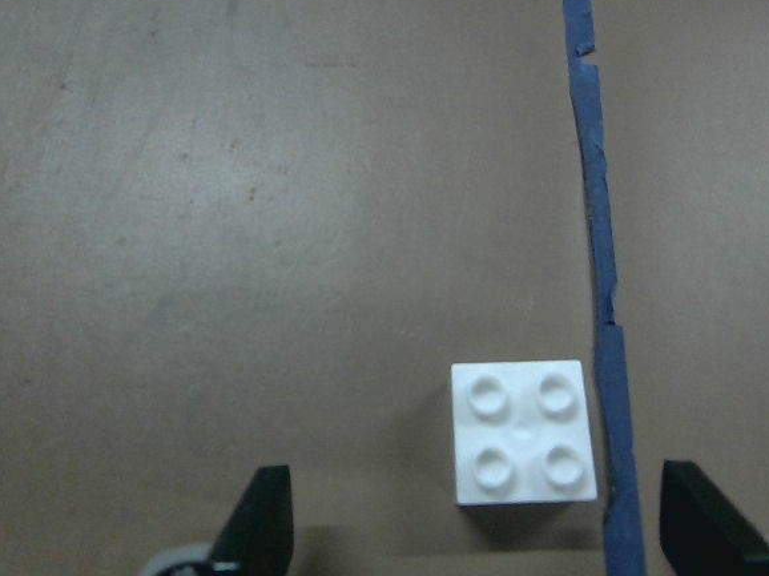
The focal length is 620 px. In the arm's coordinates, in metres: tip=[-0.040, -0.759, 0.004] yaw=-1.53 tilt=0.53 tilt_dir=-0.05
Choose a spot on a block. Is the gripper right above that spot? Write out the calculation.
Block: at (523, 450)
Going straight down, the gripper lands at: (472, 479)
Gap right in the image: about 0.009 m
Gap up in the image: about 0.005 m
Image right, in the arm's axes = (cos(yaw), sin(yaw)) = (cos(-1.53), sin(-1.53)) = (0.041, -0.999)
Image up, in the arm's axes = (-sin(yaw), cos(yaw)) = (0.999, 0.041)
Move = gap right * image right + gap up * image up = 0.009 * (0.041, -0.999) + 0.005 * (0.999, 0.041) = (0.005, -0.009) m
Goal = tip + move = (-0.040, -0.759) + (0.005, -0.009) = (-0.035, -0.768) m
Distance to move = sqrt(0.005^2 + (-0.009)^2) = 0.010 m
Lined up (within 0.02 m)? 0.010 < 0.02, so yes
